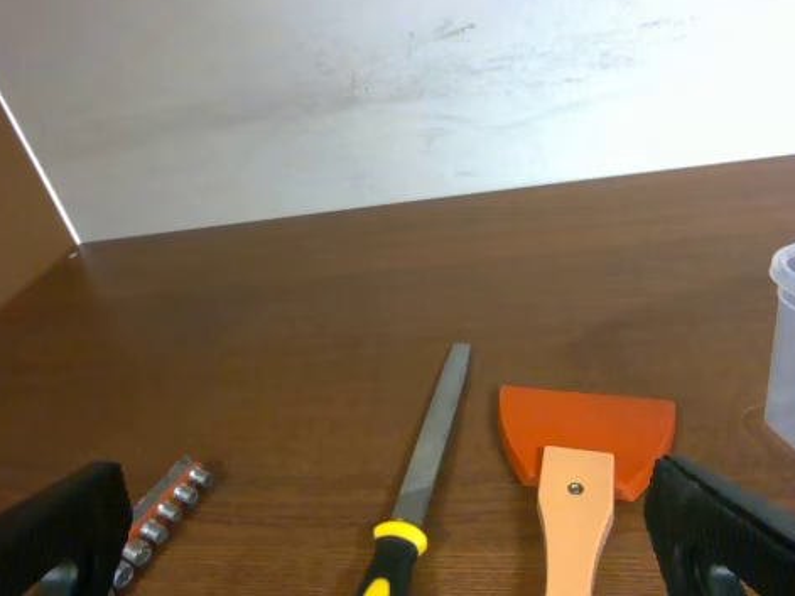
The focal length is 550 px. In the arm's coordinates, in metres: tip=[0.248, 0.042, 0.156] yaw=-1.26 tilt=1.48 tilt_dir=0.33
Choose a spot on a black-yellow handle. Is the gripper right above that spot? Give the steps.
Black-yellow handle: pixel (394, 559)
Going straight down, the gripper lands: below the picture
Gap right in the picture ~ -0.027 m
Gap up in the picture ~ 0.084 m
Picture right, in the arm's axes = (cos(yaw), sin(yaw)) = (cos(-1.26), sin(-1.26)) = (0.306, -0.952)
Picture up, in the arm's axes = (-sin(yaw), cos(yaw)) = (0.952, 0.306)
Move = gap right * picture right + gap up * picture up = -0.027 * (0.306, -0.952) + 0.084 * (0.952, 0.306) = (0.072, 0.051) m
New position = tip + move = (0.248, 0.042) + (0.072, 0.051) = (0.320, 0.093) m
Length of the move = sqrt(0.072**2 + 0.051**2) = 0.088 m
Lined up (within 0.02 m)? 0.088 >= 0.02, so no
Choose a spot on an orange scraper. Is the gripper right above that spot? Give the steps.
Orange scraper: pixel (581, 458)
Going straight down, the gripper lands: below the picture
Gap right in the picture ~ 0.069 m
Gap up in the picture ~ 0.128 m
Picture right, in the arm's axes = (cos(yaw), sin(yaw)) = (cos(-1.26), sin(-1.26)) = (0.306, -0.952)
Picture up, in the arm's axes = (-sin(yaw), cos(yaw)) = (0.952, 0.306)
Move = gap right * picture right + gap up * picture up = 0.069 * (0.306, -0.952) + 0.128 * (0.952, 0.306) = (0.143, -0.027) m
New position = tip + move = (0.248, 0.042) + (0.143, -0.027) = (0.391, 0.015) m
Length of the move = sqrt(0.143**2 + (-0.027)**2) = 0.146 m
Lined up (within 0.02 m)? 0.146 >= 0.02, so no
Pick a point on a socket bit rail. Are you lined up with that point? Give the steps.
Socket bit rail: pixel (162, 505)
Going straight down, the gripper lands: below the picture
Gap right in the picture ~ -0.157 m
Gap up in the picture ~ 0.130 m
Picture right, in the arm's axes = (cos(yaw), sin(yaw)) = (cos(-1.26), sin(-1.26)) = (0.306, -0.952)
Picture up, in the arm's axes = (-sin(yaw), cos(yaw)) = (0.952, 0.306)
Move = gap right * picture right + gap up * picture up = -0.157 * (0.306, -0.952) + 0.130 * (0.952, 0.306) = (0.076, 0.189) m
New position = tip + move = (0.248, 0.042) + (0.076, 0.189) = (0.324, 0.231) m
Length of the move = sqrt(0.076**2 + 0.189**2) = 0.204 m
Lined up (within 0.02 m)? 0.204 >= 0.02, so no
